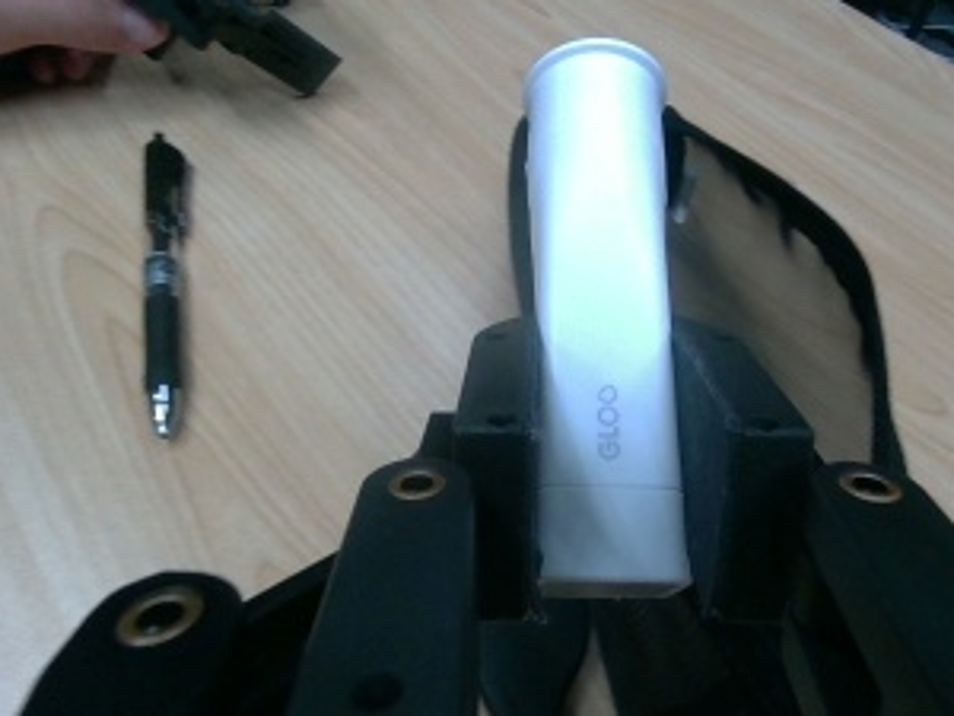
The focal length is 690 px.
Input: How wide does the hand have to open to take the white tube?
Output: 21 mm
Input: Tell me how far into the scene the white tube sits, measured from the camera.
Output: 114 mm
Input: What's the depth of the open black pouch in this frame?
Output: 211 mm
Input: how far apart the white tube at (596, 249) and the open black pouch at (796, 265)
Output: 120 mm
